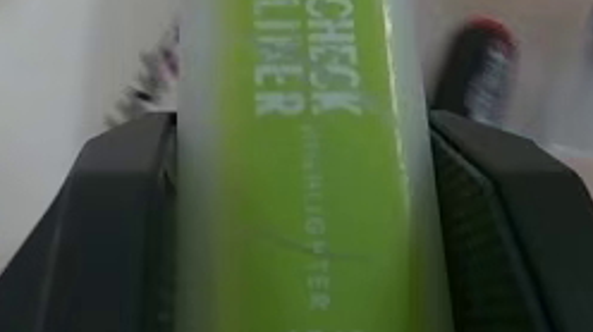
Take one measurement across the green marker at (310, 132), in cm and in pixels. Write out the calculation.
Actual size ~ 2.3 cm
Edges: (180, 132), (429, 132)
Size in pixels = 429 - 180 = 249 px
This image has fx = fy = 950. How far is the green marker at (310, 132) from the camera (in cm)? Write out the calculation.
Depth = focal length * actual size / size in pixels = 950 * 2.3 / 249 = 8.8 cm
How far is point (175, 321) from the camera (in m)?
0.079
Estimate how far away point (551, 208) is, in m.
0.071
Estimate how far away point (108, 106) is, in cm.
17.6
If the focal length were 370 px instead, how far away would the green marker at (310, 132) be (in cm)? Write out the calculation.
Depth = focal length * actual size / size in pixels = 370 * 2.3 / 249 = 3.4 cm
